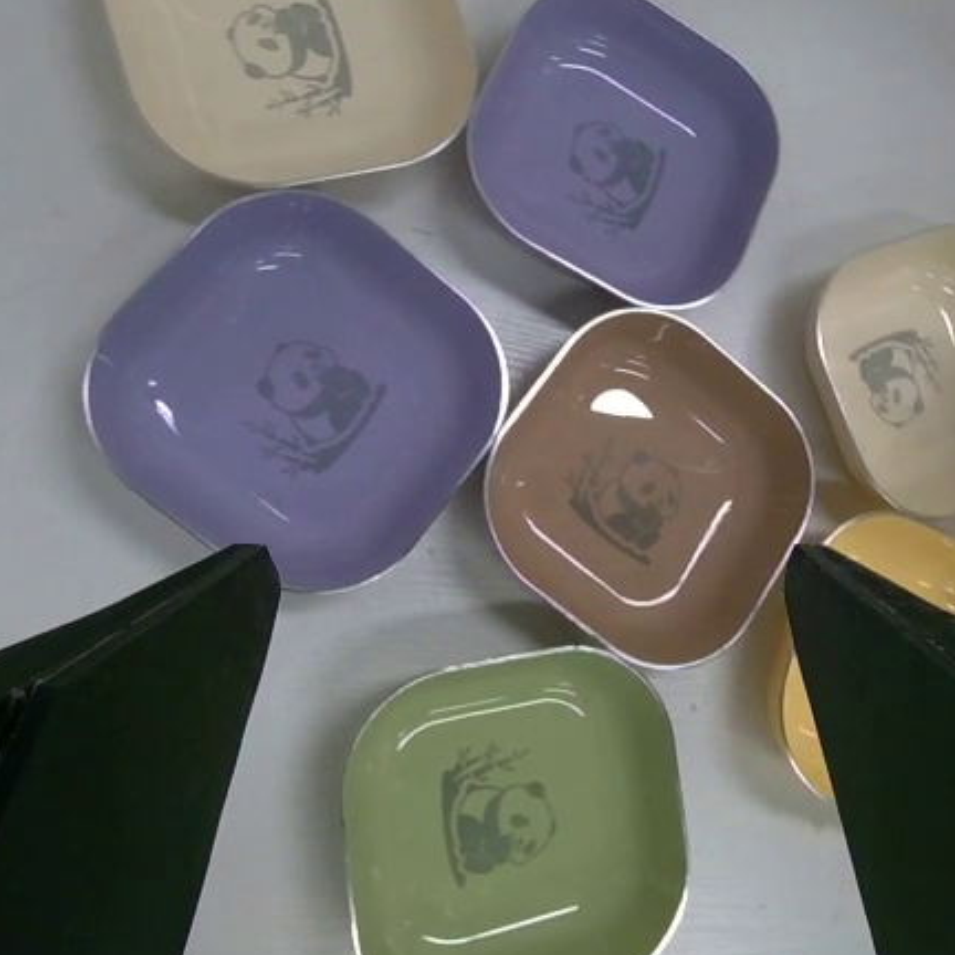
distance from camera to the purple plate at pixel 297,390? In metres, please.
0.372 metres

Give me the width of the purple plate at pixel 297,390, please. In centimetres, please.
14.3 centimetres

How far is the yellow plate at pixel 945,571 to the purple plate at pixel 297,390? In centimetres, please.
33.6 centimetres

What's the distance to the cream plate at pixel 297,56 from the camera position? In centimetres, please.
38.7 centimetres

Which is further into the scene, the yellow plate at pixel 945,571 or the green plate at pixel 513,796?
the yellow plate

